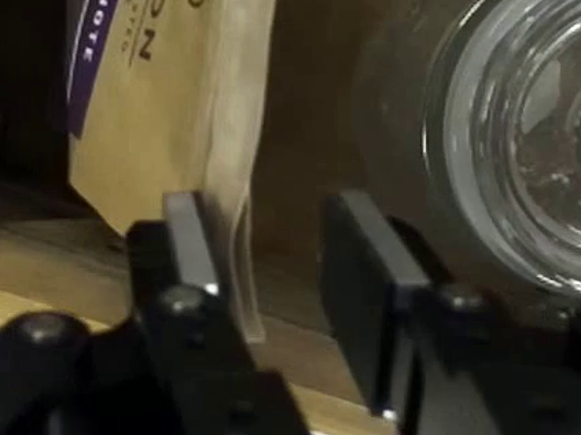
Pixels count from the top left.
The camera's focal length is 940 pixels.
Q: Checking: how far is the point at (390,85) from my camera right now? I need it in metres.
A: 0.327 metres
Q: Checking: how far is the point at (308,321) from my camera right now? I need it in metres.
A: 0.290 metres
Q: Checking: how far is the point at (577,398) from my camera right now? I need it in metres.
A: 0.108 metres
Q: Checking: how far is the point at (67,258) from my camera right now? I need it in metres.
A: 0.257 metres
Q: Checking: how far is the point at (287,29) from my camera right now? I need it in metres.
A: 0.346 metres
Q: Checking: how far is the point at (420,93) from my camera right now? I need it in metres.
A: 0.287 metres
